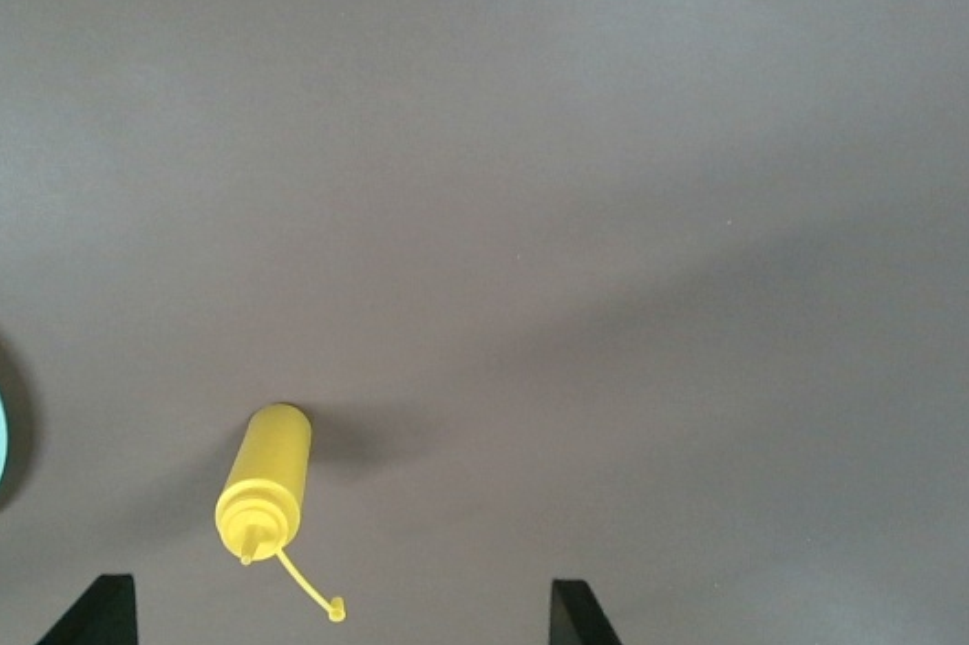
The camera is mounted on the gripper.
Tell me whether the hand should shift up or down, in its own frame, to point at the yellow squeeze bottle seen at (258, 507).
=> down
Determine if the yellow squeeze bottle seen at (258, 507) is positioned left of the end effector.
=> yes
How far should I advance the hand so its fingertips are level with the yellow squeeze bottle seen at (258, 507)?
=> 22.2 cm
